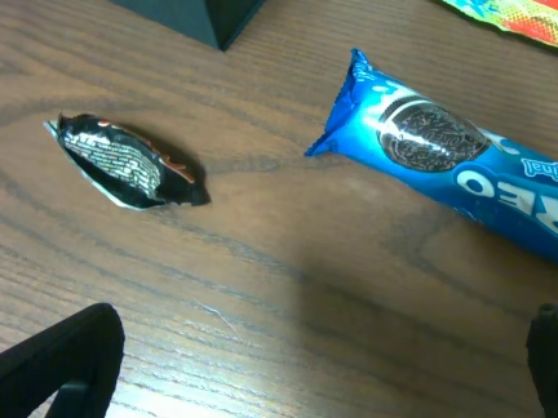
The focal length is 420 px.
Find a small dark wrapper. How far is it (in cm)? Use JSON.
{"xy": [141, 179], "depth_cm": 18.9}
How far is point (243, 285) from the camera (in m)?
0.197
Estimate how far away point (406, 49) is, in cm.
24.8
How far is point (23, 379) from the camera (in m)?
0.066
